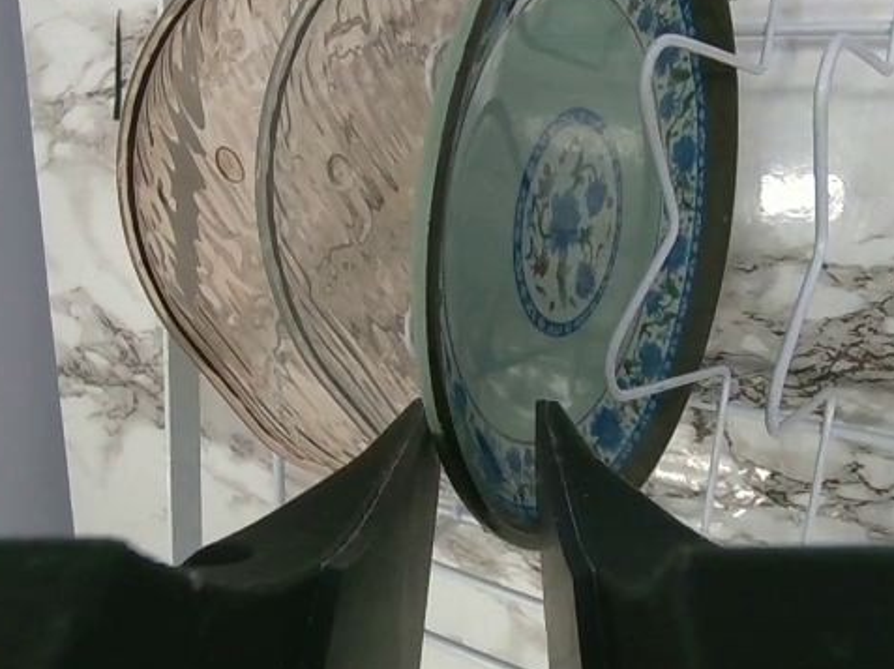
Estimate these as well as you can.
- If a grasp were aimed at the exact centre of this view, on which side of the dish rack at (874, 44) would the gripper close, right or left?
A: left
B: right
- A
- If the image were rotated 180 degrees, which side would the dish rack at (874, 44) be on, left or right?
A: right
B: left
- B
